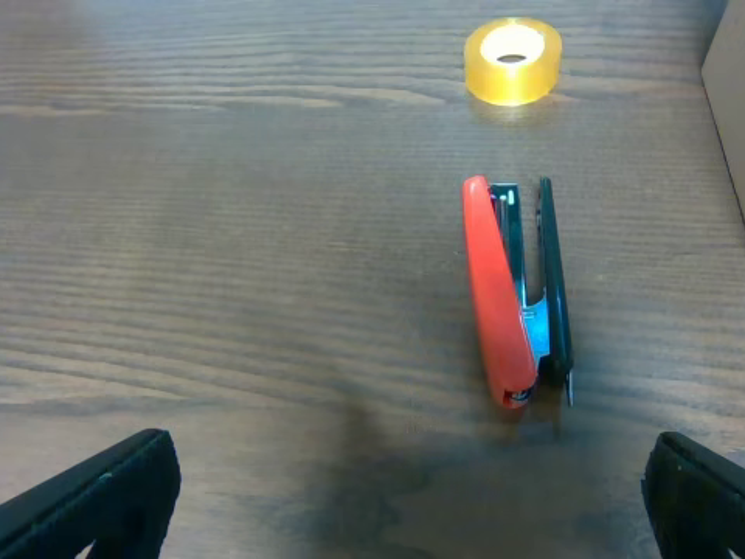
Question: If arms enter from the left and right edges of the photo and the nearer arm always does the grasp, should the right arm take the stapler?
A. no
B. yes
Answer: B

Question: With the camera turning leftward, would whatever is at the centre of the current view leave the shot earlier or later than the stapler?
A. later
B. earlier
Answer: A

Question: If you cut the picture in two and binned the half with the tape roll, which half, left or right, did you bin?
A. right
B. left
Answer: A

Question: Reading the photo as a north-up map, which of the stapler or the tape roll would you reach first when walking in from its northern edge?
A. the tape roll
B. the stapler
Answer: A

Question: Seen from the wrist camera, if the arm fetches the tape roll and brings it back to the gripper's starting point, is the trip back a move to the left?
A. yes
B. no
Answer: A

